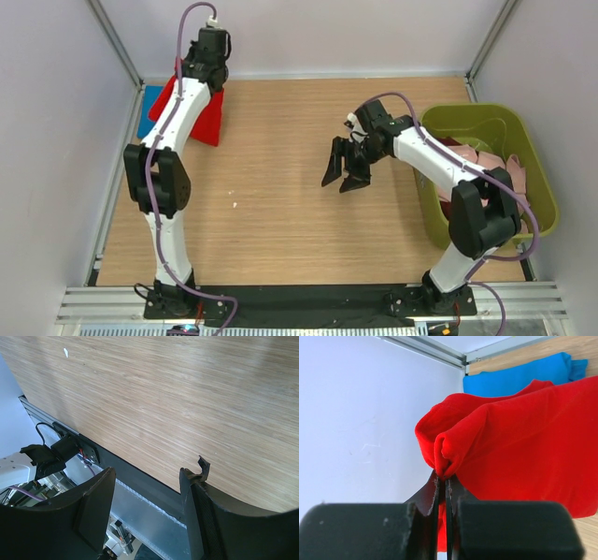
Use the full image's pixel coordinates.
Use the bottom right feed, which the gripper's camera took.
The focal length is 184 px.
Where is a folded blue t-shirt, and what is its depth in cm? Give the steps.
Pixel: (514, 376)
Edges: (464, 392), (588, 361)
Apparent size = √((588 - 464)² + (392 - 361)²) = 128 px
Actual size ≈ 23.3 cm
Depth = focal length · actual size / apparent size = 184 · 23.3 / 128 = 33.5 cm
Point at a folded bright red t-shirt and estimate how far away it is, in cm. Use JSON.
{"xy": [523, 438], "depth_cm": 18.2}
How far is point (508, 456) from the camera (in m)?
0.176
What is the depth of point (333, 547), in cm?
2.9
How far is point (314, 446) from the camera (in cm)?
31.6
